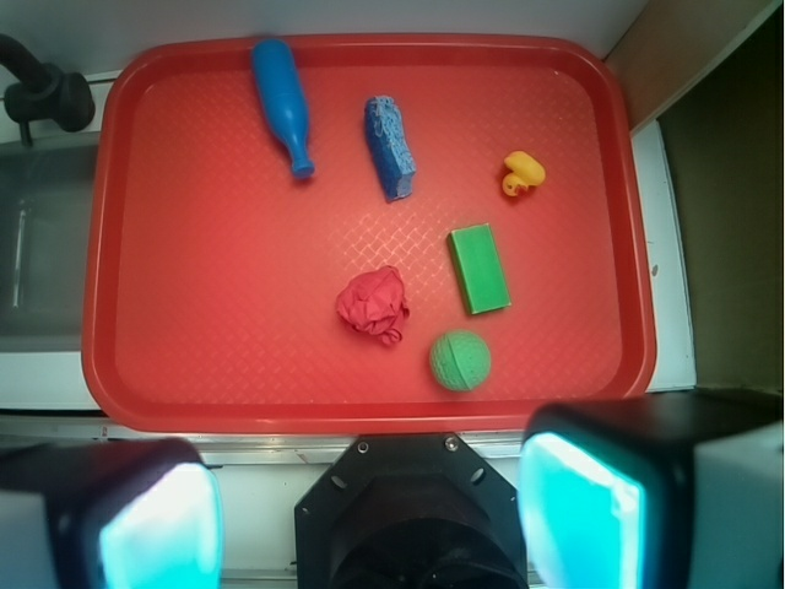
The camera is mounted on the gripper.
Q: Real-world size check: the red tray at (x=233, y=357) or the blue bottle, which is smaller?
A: The blue bottle
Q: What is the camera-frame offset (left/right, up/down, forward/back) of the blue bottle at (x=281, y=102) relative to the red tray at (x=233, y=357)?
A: Right by 34 mm, then up by 184 mm, then back by 3 mm
